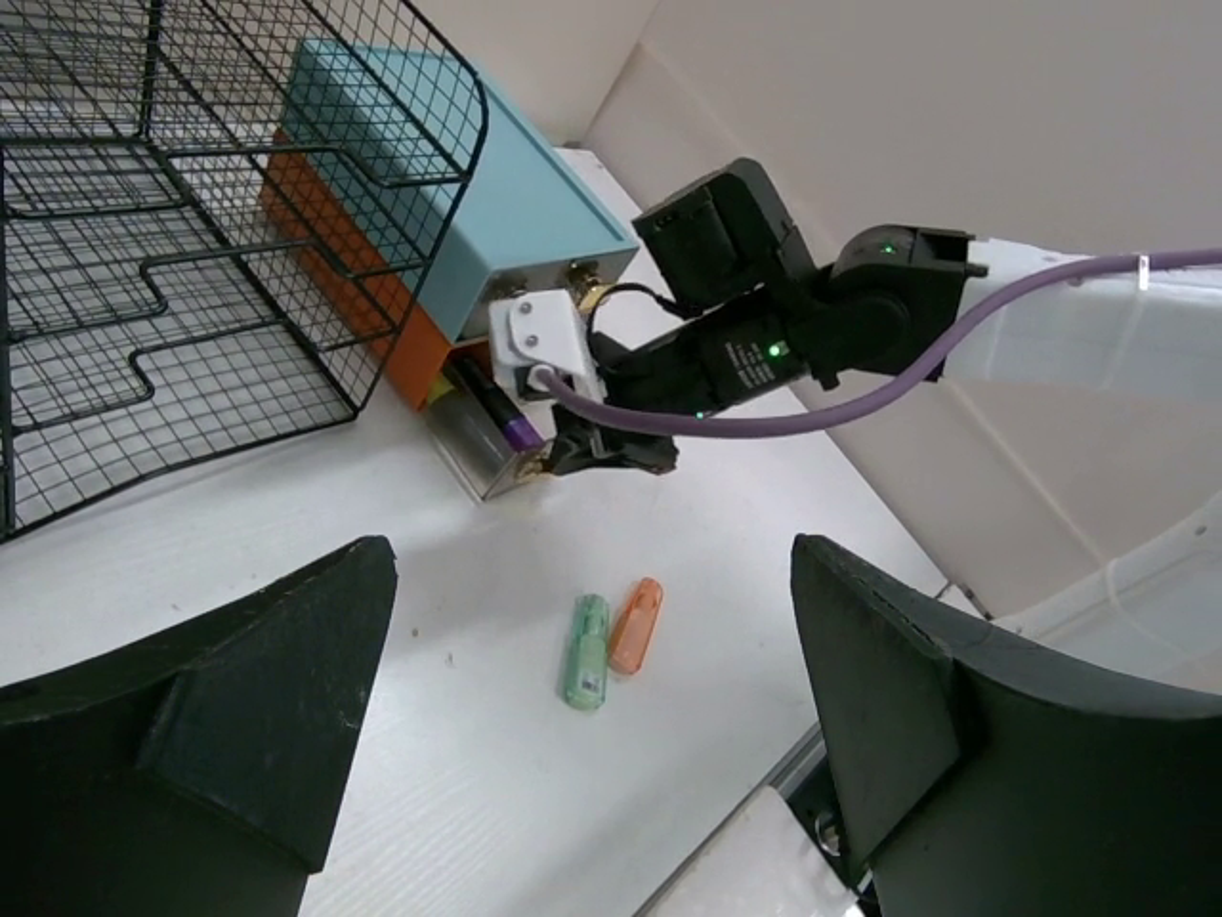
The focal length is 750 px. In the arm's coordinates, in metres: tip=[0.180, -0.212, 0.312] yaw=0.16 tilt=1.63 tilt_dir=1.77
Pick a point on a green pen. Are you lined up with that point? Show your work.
Green pen: pixel (592, 616)
Going straight down, the gripper lands at: (279, 894)
Offset right in the image ≈ 0.157 m
Offset up in the image ≈ 0.192 m
Image right, in the arm's axes = (cos(yaw), sin(yaw)) = (cos(0.16), sin(0.16)) = (0.987, 0.159)
Image up, in the arm's axes = (-sin(yaw), cos(yaw)) = (-0.159, 0.987)
Move = offset right · image right + offset up · image up = 0.157 · (0.987, 0.159) + 0.192 · (-0.159, 0.987) = (0.124, 0.214) m
Target = tip + move = (0.180, -0.212) + (0.124, 0.214) = (0.304, 0.002) m
Distance to move = √(0.124² + 0.214²) = 0.247 m
Lined up (within 0.02 m)? 0.247 ≥ 0.02, so no
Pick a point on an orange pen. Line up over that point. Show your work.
Orange pen: pixel (634, 629)
Going straight down, the gripper lands at: (279, 894)
Offset right in the image ≈ 0.190 m
Offset up in the image ≈ 0.190 m
Image right, in the arm's axes = (cos(yaw), sin(yaw)) = (cos(0.16), sin(0.16)) = (0.987, 0.159)
Image up, in the arm's axes = (-sin(yaw), cos(yaw)) = (-0.159, 0.987)
Move = offset right · image right + offset up · image up = 0.190 · (0.987, 0.159) + 0.190 · (-0.159, 0.987) = (0.157, 0.218) m
Target = tip + move = (0.180, -0.212) + (0.157, 0.218) = (0.337, 0.006) m
Distance to move = √(0.157² + 0.218²) = 0.269 m
Lined up before moving (within 0.02 m)? 0.269 ≥ 0.02, so no
